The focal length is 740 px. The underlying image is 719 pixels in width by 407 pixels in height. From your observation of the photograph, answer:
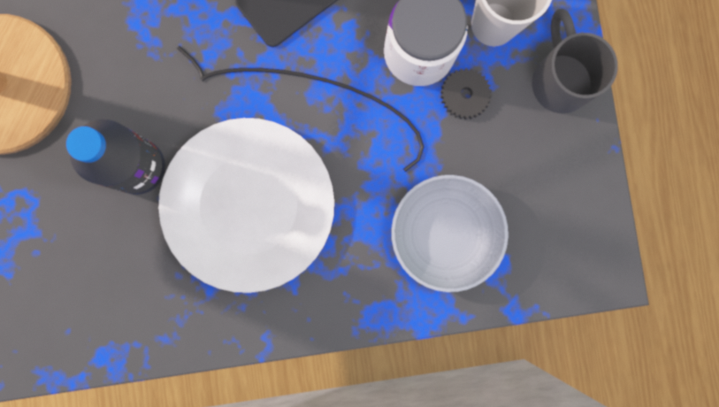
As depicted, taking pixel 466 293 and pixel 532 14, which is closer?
pixel 532 14

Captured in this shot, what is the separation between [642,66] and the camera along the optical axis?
61.59 inches

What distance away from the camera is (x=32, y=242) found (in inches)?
31.42

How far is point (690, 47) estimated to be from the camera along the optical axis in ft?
5.148

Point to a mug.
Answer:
(573, 67)

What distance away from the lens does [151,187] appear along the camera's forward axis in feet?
2.599

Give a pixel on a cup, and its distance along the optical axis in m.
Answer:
(508, 9), 0.819 m

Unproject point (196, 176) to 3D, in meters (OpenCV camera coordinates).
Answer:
(-0.176, -0.029, 0.797)

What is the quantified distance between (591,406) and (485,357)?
0.475 metres

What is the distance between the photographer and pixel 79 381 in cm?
78.8

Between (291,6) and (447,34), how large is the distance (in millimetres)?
197

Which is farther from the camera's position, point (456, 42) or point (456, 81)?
point (456, 81)

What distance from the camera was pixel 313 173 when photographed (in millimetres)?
794

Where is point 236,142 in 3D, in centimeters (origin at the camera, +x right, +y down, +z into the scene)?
(-13.3, -6.5, 79.9)

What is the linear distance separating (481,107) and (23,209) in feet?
1.670

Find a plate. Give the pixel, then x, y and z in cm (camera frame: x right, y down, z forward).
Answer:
[246,205], at (-12.3, 0.2, 80.1)

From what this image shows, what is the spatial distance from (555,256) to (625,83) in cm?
88.8

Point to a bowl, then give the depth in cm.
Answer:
(449, 233), 80.2 cm

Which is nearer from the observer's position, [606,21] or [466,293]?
[466,293]

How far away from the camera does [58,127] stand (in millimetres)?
808

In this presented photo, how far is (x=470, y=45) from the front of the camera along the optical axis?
0.821m
